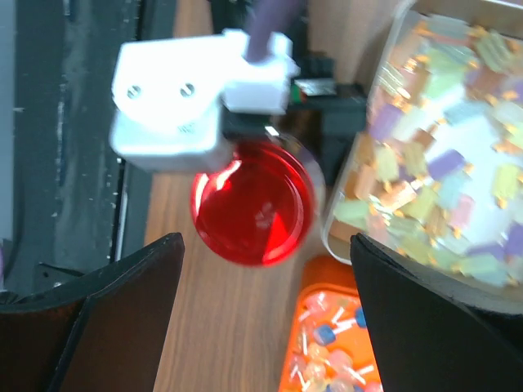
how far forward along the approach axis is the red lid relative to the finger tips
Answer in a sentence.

To be level with the red lid, the gripper must still advance 1.6 cm.

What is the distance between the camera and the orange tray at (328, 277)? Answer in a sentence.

The estimated depth of the orange tray from the camera is 26.1 cm.

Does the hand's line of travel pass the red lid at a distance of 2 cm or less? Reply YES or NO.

YES

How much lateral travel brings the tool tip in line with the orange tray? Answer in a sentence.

The TCP must translate sideways to align with the orange tray, by 5.0 cm right.

